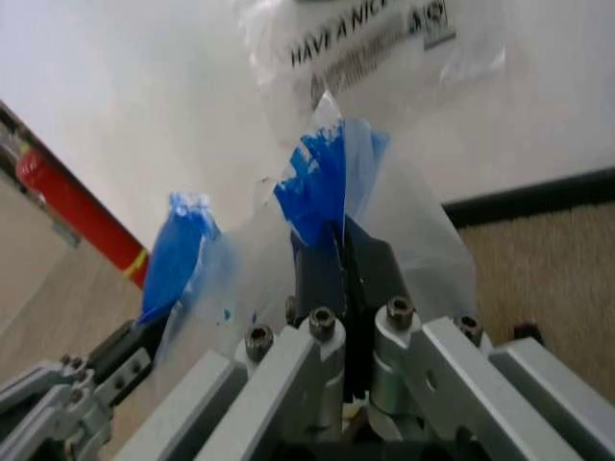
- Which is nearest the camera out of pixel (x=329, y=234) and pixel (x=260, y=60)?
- pixel (x=329, y=234)
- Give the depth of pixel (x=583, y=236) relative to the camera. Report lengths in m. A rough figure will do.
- 0.45 metres
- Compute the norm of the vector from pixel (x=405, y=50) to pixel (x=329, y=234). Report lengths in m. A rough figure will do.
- 0.36 metres
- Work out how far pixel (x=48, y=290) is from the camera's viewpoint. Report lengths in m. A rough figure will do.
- 1.49 metres
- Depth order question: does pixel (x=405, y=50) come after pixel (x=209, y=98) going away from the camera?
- no
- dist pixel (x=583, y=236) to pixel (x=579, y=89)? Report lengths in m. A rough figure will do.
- 0.17 metres
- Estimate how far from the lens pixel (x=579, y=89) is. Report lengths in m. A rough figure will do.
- 0.39 metres
